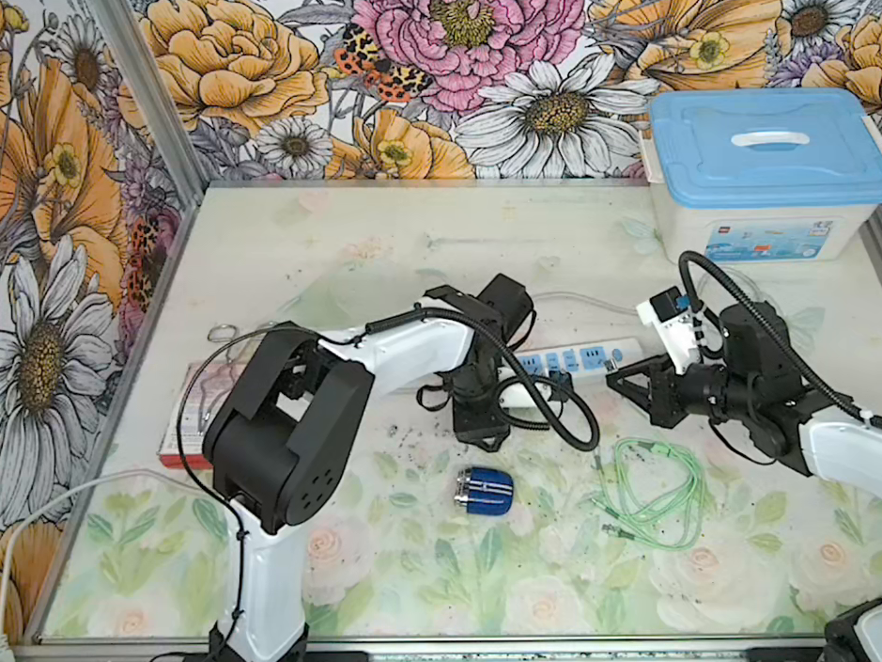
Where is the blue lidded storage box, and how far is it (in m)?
(735, 175), 1.016 m
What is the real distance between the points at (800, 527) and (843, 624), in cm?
20.9
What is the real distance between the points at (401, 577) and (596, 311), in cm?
45.4
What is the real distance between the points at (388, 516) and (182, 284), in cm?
50.9
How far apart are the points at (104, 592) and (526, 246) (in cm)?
71.3
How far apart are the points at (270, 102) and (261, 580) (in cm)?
79.0
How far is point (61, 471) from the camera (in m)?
0.905
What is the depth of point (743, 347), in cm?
72.6
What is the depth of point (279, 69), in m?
1.105
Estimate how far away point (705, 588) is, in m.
0.827
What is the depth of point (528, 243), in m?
1.155
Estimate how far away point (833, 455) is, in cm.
62.0
